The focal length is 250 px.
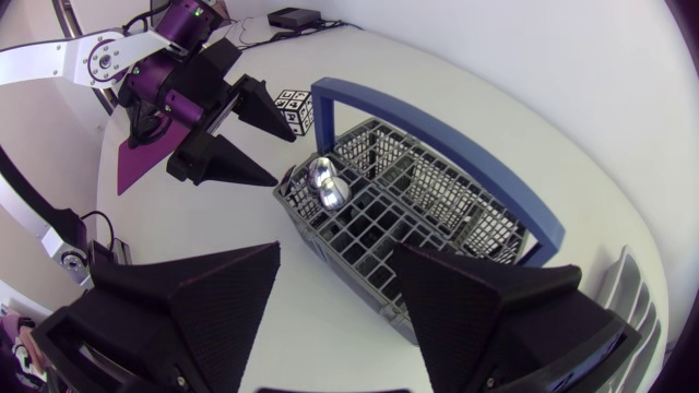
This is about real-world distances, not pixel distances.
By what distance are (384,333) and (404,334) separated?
0.037 metres

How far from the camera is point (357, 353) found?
241 mm

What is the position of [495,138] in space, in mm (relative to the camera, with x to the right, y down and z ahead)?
(303, -89, 410)

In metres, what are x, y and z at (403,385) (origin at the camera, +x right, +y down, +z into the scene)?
(0.074, 0.233, 0.209)

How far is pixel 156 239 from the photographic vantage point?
1.139 feet

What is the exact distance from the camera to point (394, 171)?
0.243 metres

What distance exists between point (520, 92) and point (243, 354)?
69.3 cm

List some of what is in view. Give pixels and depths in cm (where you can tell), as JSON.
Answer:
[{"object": "spoon", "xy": [328, 188], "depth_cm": 22.1}, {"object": "basket", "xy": [437, 207]}]

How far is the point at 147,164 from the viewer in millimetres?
461

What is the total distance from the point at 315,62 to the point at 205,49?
1.680ft

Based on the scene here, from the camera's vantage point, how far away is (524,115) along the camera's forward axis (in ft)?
1.455

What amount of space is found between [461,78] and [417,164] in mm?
441

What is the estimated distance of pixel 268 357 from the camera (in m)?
0.241

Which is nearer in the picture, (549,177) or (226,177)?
(226,177)

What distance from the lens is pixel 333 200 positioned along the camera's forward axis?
0.220 meters

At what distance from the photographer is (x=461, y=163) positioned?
12.3cm

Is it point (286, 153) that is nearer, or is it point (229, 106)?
point (229, 106)

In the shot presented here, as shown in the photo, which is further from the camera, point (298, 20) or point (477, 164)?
point (298, 20)
